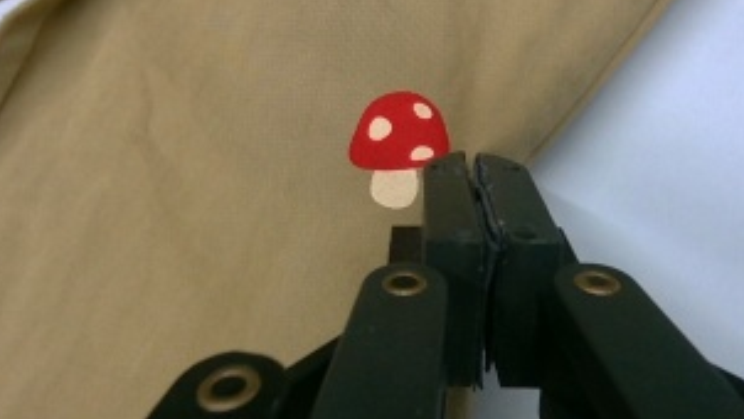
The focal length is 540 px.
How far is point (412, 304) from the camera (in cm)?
6.7
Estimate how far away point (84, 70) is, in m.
0.183
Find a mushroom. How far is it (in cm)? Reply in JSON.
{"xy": [397, 139], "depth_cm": 14.2}
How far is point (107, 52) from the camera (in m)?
0.183
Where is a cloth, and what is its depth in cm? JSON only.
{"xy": [149, 220], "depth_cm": 15.6}
